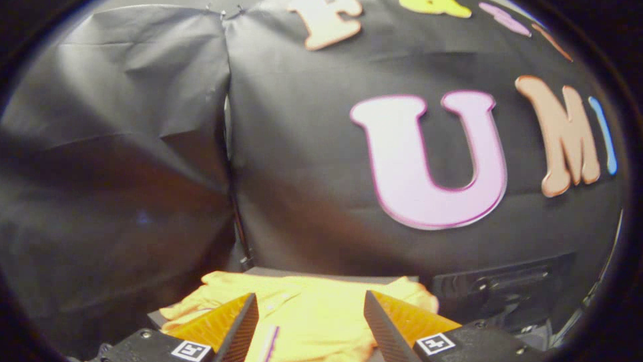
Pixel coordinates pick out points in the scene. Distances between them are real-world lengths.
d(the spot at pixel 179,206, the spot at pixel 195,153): 5.8 in
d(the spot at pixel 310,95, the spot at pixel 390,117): 7.4 in
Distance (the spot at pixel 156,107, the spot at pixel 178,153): 5.9 in
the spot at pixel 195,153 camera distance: 17.6 in
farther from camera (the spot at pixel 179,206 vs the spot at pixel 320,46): The spot at pixel 320,46
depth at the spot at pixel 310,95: 18.6 in
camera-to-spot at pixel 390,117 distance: 16.1 in
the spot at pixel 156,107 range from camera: 14.7 in
